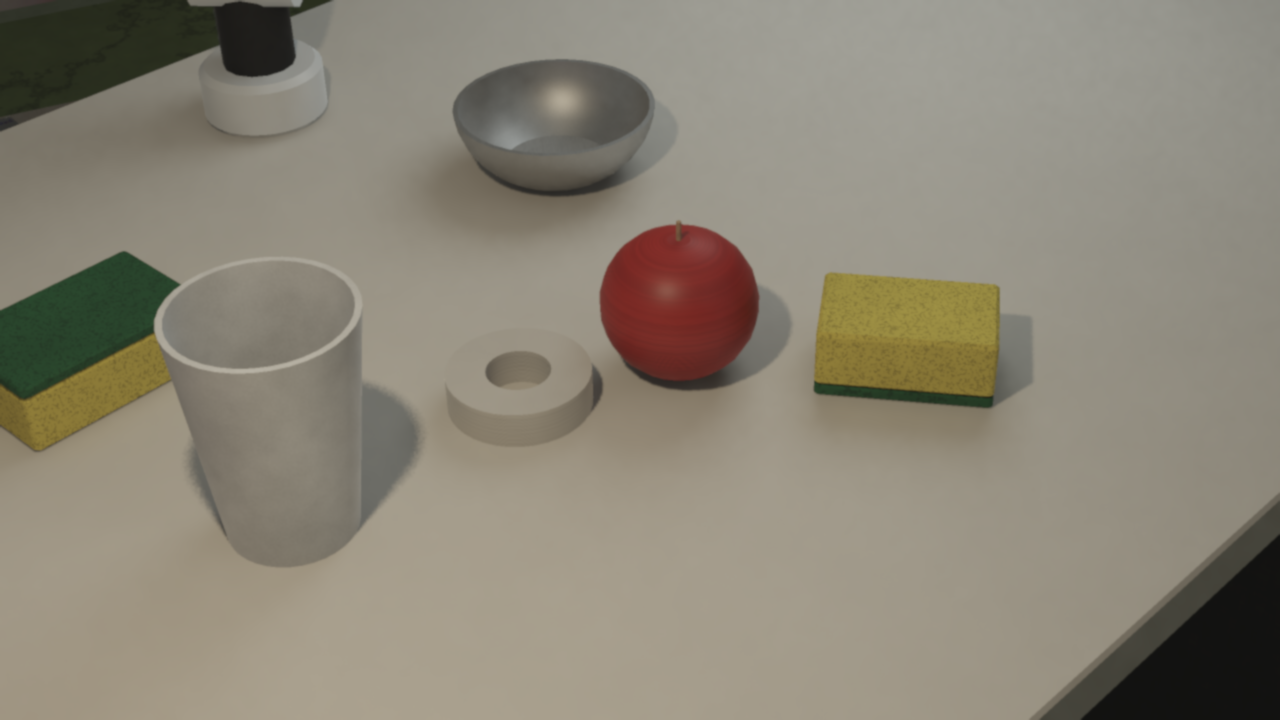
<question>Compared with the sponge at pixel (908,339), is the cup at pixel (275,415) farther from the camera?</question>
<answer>no</answer>
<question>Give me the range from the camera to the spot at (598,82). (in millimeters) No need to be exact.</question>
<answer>Maybe 1111 mm.</answer>
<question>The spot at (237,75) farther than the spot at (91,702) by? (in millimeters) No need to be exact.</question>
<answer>It's 367 mm farther away.</answer>
